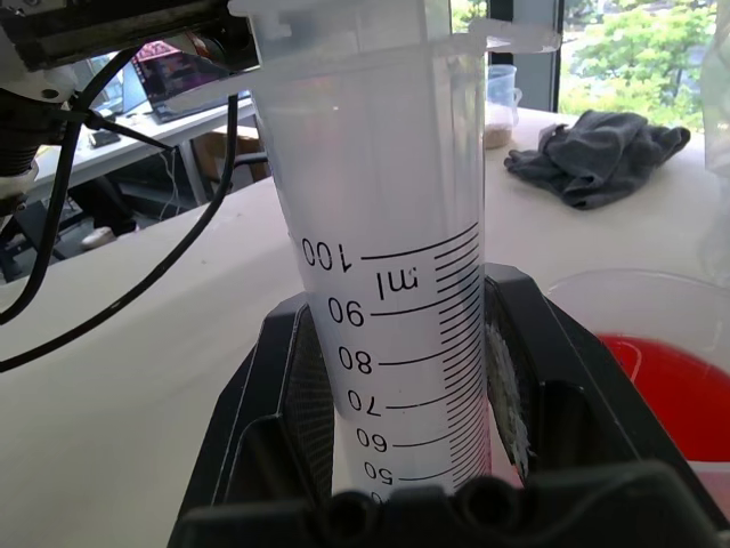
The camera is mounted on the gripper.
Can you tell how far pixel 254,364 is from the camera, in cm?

7.0 cm

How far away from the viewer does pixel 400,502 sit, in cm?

5.6 cm

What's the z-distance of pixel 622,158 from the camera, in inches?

18.3 in

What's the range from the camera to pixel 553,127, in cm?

46.6 cm

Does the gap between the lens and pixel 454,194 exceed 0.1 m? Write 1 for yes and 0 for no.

0

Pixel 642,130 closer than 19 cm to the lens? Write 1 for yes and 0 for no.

0

